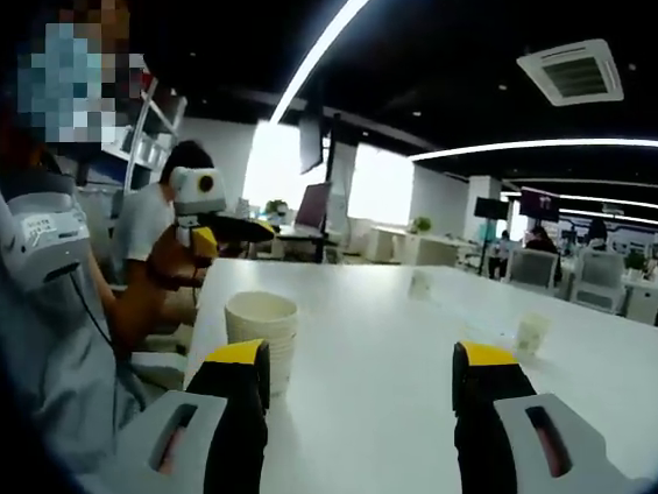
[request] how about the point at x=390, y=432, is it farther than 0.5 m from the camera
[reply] no
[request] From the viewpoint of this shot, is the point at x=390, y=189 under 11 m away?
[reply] yes
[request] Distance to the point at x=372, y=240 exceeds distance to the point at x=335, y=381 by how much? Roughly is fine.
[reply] 5.0 m, approximately.
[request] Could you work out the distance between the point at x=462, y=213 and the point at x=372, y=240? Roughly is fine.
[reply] About 3.5 m, straight-line.
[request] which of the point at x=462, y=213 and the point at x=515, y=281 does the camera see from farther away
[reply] Probably the point at x=462, y=213.
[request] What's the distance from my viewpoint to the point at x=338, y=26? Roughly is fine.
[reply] The camera is 1.5 m from the point at x=338, y=26.
